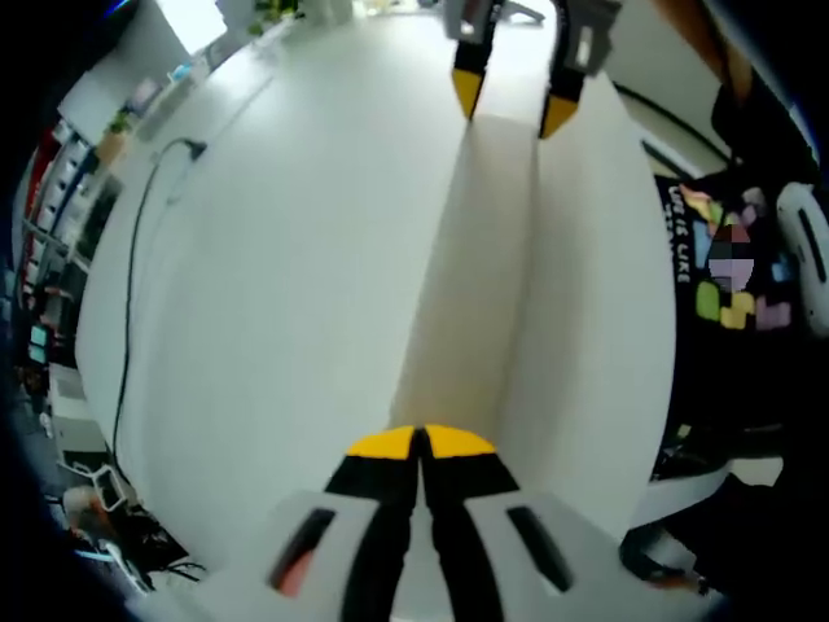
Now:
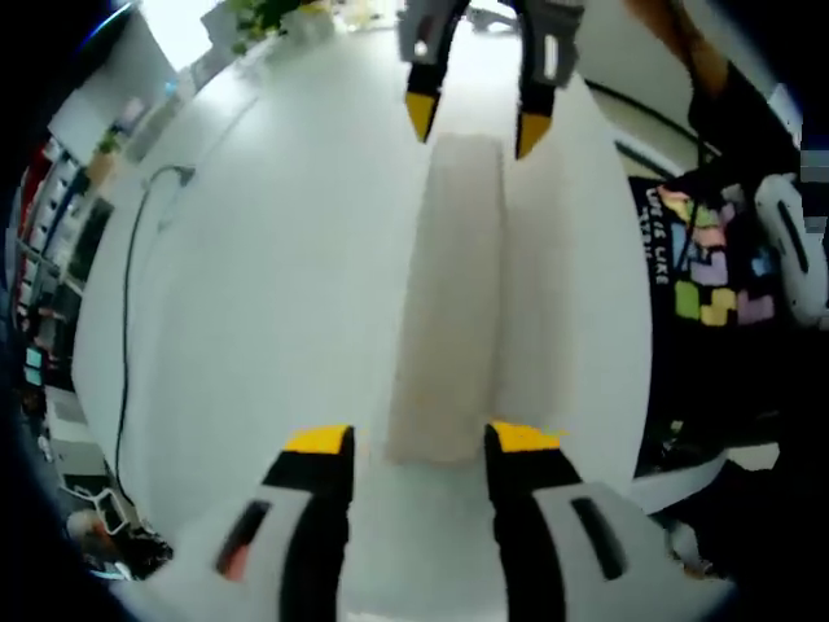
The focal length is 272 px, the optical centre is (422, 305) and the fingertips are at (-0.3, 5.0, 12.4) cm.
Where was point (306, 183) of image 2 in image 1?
[322, 163]
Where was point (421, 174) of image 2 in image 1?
[445, 162]
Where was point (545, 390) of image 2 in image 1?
[561, 390]
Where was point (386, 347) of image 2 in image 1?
[401, 339]
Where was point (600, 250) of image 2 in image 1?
[627, 242]
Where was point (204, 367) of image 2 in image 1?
[205, 350]
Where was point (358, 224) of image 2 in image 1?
[375, 208]
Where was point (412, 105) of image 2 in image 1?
[459, 82]
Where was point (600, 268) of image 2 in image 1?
[627, 261]
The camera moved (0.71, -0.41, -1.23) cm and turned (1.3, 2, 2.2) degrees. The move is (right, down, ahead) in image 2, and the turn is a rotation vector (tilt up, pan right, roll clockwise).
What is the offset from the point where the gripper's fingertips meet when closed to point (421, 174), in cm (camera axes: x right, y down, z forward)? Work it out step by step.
Match in image 1: (445, 162)
Lens distortion: small
Without the rotation = (445, 162) rotated by (-1.3, -2, -2.2) degrees = (430, 169)
Parallax in x = 430 - 421 = 9 px, too small to triangulate
Estimated depth: about 21.5 cm
Right of the camera: about -0.1 cm
Down from the camera: about -11.3 cm
Offset = (right, down, depth) - fingertips = (-0.1, -11.3, 21.5) - (-0.3, 5.0, 12.4) = (0.2, -16.3, 9.1) cm
If I closed now, would that point be between the fingertips? no
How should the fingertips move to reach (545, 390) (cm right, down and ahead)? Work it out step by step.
Match in image 1: (561, 390)
Lens distortion: too large to triangulate
Estimated depth: about 15.8 cm
Right of the camera: about 8.0 cm
Down from the camera: about 5.5 cm
Offset = (right, down, depth) - fingertips = (8.0, 5.5, 15.8) - (-0.3, 5.0, 12.4) = (8.3, 0.5, 3.4) cm
If I closed now, would that point be between the fingertips? no
